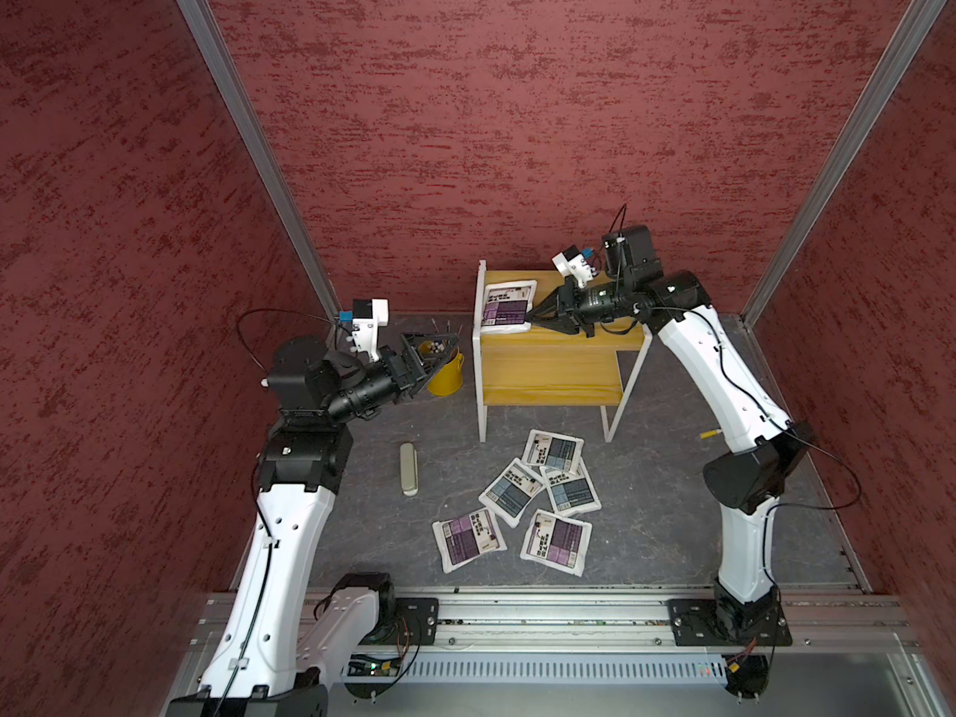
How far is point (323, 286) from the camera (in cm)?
116.9
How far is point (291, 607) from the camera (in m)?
0.412
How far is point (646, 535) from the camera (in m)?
0.856
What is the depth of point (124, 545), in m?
0.611
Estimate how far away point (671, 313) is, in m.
0.541
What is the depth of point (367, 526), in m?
0.863
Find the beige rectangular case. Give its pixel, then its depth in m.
(410, 460), 0.912 m
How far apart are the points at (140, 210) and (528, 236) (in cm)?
72.2
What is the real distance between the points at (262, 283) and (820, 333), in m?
1.244
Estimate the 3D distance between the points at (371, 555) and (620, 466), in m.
0.534
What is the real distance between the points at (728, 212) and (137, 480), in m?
1.229
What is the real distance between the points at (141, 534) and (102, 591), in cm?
7.8
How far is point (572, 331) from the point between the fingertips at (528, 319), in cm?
8.2
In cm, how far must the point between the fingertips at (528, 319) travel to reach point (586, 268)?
12.7
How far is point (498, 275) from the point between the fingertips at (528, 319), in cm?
16.4
